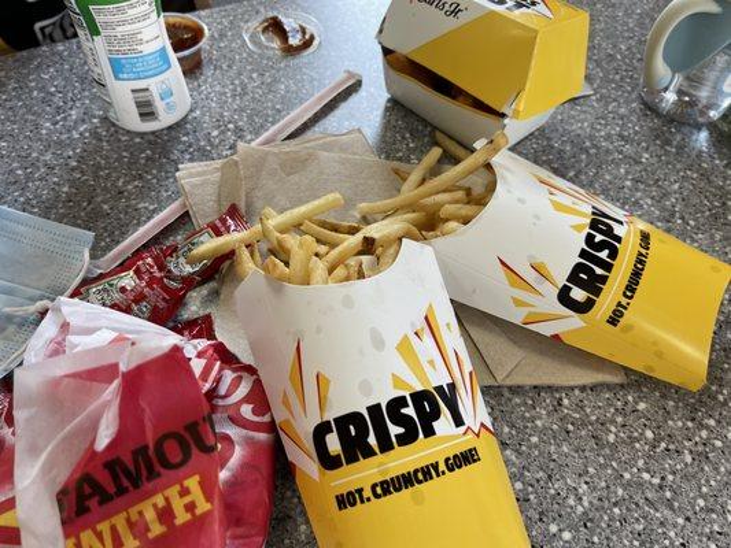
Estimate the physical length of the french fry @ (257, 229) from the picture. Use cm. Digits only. 9.2
